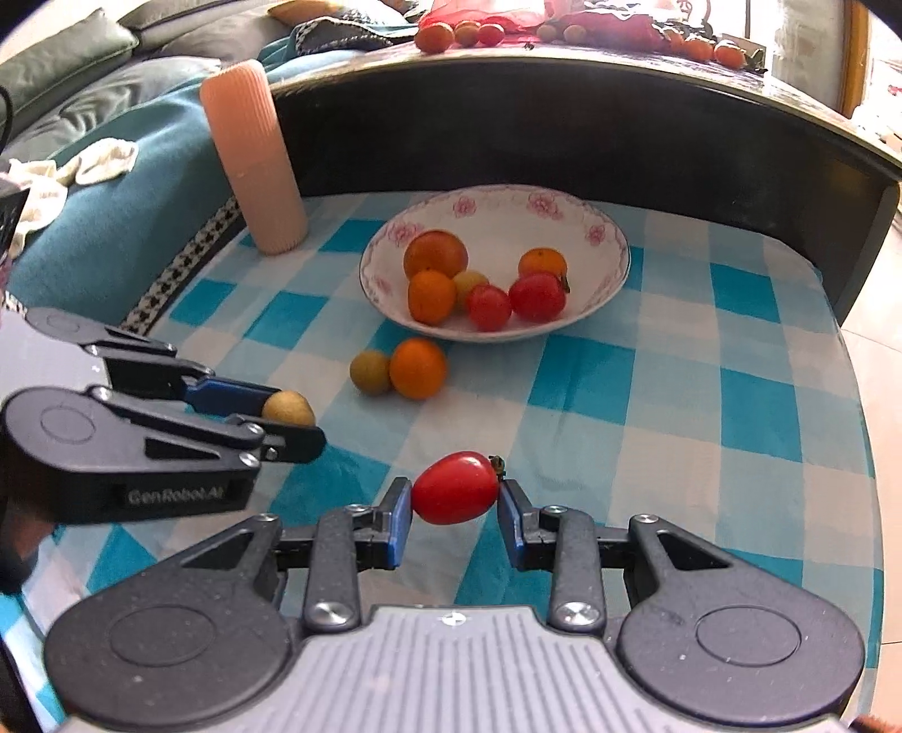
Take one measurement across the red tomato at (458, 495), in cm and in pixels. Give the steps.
Actual size ≈ 2.4 cm
Endpoints: (458, 451), (458, 523)
Apparent size = 523 - 451 = 72 px
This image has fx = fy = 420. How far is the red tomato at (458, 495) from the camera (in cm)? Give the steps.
Depth = focal length × actual size / apparent size = 420 × 2.4 / 72 = 14.0 cm
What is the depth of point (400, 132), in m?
0.34
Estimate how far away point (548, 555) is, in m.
0.10
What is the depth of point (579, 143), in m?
0.29
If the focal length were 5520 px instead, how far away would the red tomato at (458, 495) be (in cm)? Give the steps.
Depth = focal length × actual size / apparent size = 5520 × 2.4 / 72 = 184.0 cm
